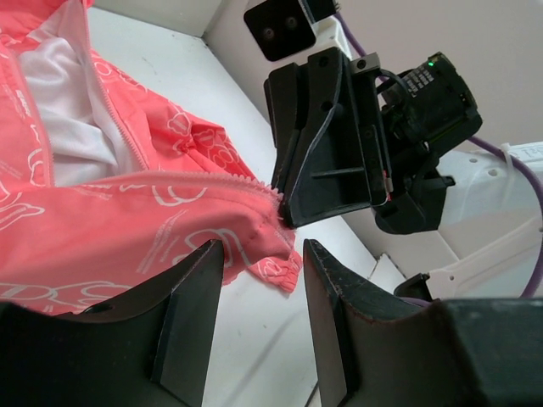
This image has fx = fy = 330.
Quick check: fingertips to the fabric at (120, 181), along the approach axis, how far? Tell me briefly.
The approach-axis offset between the TCP and the fabric at (120, 181) is 3.2 cm.
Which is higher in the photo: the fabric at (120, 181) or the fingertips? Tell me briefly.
In the photo, the fabric at (120, 181) appears higher than the fingertips.
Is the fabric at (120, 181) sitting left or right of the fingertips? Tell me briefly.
For alignment with the fabric at (120, 181), the direction of travel is left.
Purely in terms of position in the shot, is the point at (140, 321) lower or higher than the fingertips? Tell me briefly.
In the shot, the point at (140, 321) appears lower than the fingertips.
